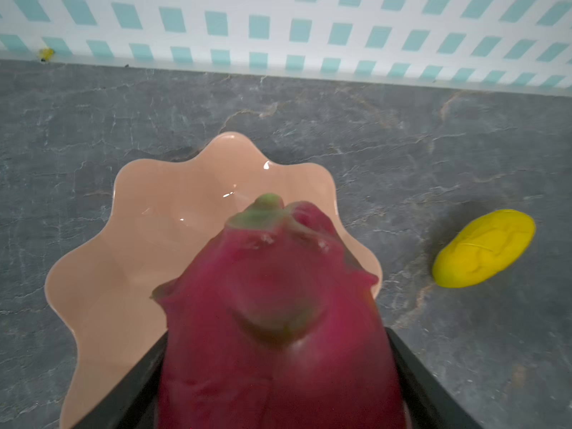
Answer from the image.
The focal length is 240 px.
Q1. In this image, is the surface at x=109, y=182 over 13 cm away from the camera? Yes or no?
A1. yes

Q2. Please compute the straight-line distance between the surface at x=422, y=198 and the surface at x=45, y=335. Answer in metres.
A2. The vector from the surface at x=422, y=198 to the surface at x=45, y=335 has a length of 0.429 m.

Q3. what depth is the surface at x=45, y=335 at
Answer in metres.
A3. From where the picture was taken, the surface at x=45, y=335 is about 0.212 m away.

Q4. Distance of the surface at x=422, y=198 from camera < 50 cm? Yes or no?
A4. yes

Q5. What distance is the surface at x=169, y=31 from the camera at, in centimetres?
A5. The estimated depth of the surface at x=169, y=31 from the camera is 33.1 cm.

